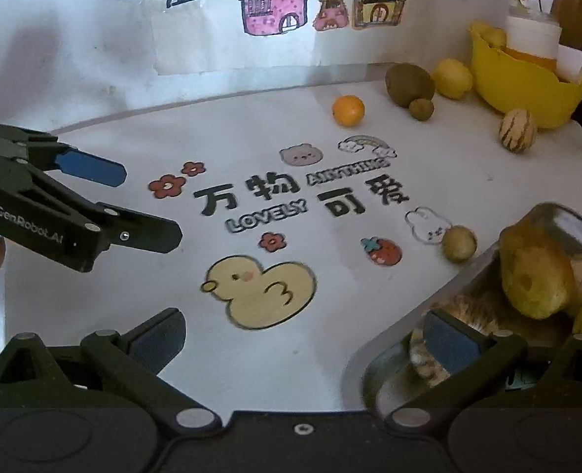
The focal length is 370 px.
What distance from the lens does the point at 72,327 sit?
0.201 meters

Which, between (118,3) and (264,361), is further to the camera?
(118,3)

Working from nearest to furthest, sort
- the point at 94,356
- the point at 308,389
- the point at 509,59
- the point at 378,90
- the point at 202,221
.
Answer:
the point at 94,356, the point at 308,389, the point at 202,221, the point at 509,59, the point at 378,90

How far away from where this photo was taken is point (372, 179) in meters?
0.327

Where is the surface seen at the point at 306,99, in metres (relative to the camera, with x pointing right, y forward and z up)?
(0.018, 0.423, 0.165)

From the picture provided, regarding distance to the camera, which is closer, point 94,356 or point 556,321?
point 94,356

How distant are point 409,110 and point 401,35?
0.416ft

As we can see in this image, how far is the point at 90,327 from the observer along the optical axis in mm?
205

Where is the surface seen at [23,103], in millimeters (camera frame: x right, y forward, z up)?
(-298, 307, 143)

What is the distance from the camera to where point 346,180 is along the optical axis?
322mm

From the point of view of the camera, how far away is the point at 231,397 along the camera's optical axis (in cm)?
18.6

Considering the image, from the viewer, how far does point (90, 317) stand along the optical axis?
0.209 metres

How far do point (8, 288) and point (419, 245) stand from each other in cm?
31.3

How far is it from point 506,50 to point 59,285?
1.973ft

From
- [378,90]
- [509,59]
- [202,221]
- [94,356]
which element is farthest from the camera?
[378,90]

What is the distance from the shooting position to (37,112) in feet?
1.063

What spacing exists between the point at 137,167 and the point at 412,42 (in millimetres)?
408

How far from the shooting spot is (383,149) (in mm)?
363

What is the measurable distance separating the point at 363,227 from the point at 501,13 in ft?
1.664

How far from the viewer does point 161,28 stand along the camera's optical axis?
1.054 ft

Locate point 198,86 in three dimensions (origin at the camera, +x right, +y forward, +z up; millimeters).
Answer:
(-109, 389, 172)

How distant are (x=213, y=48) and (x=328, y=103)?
0.152m
